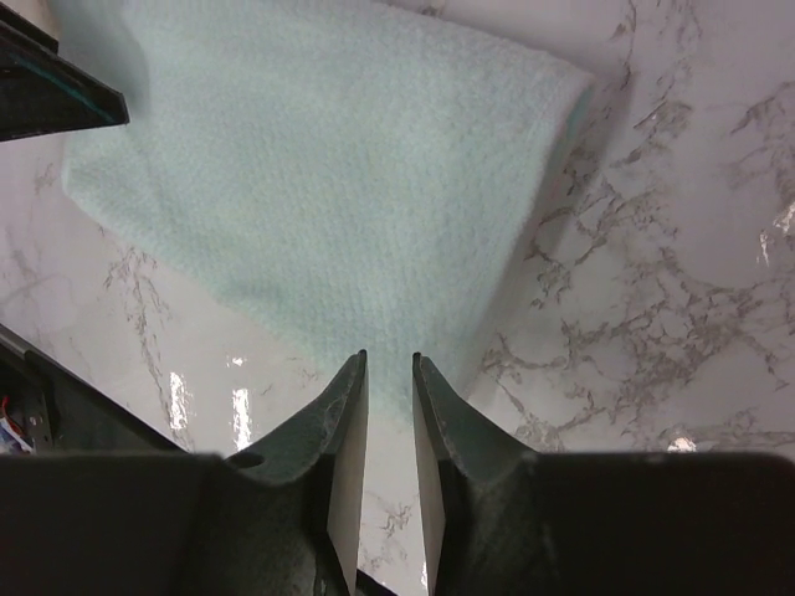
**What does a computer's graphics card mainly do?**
A graphics card mainly renders the images that a computer shows on its screen.

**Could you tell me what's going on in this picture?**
A robot's or hand-held gripper's dark jaws are in front of a pale cloth lying on a marble-patterned surface, with another dark pointed object reaching in at the upper left.

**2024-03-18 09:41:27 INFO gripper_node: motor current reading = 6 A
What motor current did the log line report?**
The log line reported a motor current of 6 A.

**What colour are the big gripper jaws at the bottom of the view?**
They are dark grey to black.

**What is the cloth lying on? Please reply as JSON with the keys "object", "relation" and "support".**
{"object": "cloth", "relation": "on", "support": "marble-patterned surface"}

**Straight-line distance, gripper fingertips to the towel at pixel column 311, row 186? Use centimeters.**
Approximately 8.0cm.

